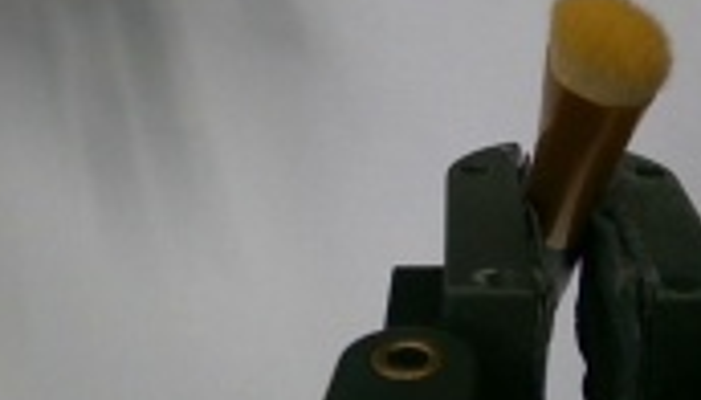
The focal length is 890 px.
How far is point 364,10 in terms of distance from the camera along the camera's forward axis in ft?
1.202

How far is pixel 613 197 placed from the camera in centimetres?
9.0

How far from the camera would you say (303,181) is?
0.340 m

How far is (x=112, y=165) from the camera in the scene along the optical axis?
0.359 m

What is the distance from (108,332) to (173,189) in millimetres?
57

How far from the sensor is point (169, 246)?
340 millimetres

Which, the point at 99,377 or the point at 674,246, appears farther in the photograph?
the point at 99,377

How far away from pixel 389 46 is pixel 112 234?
12.8 cm

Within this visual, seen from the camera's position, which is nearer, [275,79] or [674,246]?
[674,246]

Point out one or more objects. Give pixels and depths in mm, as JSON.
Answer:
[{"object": "orange bristle tuft", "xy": [609, 42], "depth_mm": 68}]

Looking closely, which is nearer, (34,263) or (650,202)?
(650,202)

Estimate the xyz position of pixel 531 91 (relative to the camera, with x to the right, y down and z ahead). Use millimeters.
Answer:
(71, -42, 337)

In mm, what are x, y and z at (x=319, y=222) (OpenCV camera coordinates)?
(-10, 8, 332)

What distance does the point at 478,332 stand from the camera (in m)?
0.076

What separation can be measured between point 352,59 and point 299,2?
3.8cm

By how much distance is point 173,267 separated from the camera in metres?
0.336

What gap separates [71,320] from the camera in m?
0.336

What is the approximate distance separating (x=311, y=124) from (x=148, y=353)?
0.102 meters
